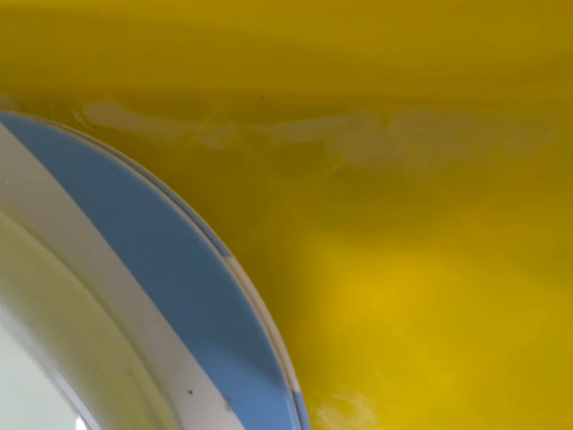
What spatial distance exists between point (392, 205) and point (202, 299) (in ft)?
0.217

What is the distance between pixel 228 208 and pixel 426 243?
6.1 cm

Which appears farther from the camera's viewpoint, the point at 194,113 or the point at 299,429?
the point at 194,113

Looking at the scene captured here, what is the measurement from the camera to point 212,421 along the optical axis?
0.423 feet

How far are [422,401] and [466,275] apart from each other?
40 mm

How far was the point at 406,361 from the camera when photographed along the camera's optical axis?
0.532ft

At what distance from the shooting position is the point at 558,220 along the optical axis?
6.22 inches

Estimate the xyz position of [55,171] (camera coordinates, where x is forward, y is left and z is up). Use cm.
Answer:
(12.2, 6.2, 1.1)

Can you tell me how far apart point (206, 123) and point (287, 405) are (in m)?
0.083

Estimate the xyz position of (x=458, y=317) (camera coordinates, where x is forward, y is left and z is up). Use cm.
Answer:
(16.1, -5.0, -2.9)

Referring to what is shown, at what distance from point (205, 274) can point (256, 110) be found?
56mm

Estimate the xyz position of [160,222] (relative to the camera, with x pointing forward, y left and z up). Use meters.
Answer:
(0.123, 0.033, -0.002)

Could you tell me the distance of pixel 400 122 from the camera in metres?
0.156

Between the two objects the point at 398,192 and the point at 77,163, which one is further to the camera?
the point at 398,192

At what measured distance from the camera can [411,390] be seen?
0.163 meters

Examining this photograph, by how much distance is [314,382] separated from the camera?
0.535 ft

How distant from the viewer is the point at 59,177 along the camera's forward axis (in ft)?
0.401

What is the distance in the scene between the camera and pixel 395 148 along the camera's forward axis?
0.157 meters

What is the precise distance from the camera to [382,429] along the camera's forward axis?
164mm
